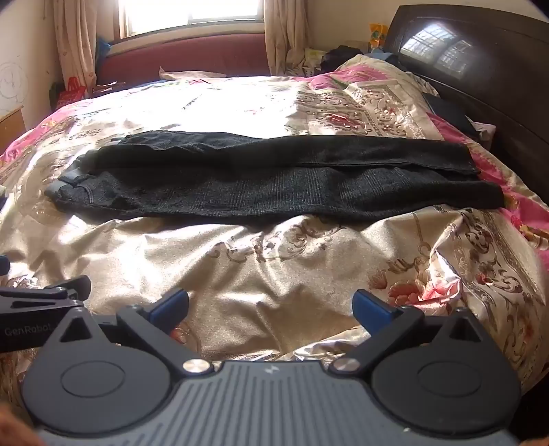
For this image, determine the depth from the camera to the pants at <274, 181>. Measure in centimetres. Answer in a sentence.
The pants at <274, 181> are at a depth of 37.3 centimeters.
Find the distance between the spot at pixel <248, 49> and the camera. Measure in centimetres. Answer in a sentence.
As far as I can tell, the spot at pixel <248, 49> is 175.8 centimeters from the camera.
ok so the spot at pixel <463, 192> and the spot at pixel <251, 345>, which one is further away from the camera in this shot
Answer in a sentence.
Of the pair the spot at pixel <463, 192> and the spot at pixel <251, 345>, the one farther out is the spot at pixel <463, 192>.
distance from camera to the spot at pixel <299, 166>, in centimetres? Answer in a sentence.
The range from the camera to the spot at pixel <299, 166> is 40.6 centimeters.
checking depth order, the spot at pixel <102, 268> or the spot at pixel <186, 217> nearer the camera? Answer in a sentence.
For the spot at pixel <102, 268> versus the spot at pixel <186, 217>, closer to the camera is the spot at pixel <102, 268>.
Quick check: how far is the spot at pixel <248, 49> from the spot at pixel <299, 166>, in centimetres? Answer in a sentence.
The spot at pixel <299, 166> lies at a distance from the spot at pixel <248, 49> of about 198.0 centimeters.
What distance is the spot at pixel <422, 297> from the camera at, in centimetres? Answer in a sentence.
From the lens, the spot at pixel <422, 297> is about 22.8 centimeters away.
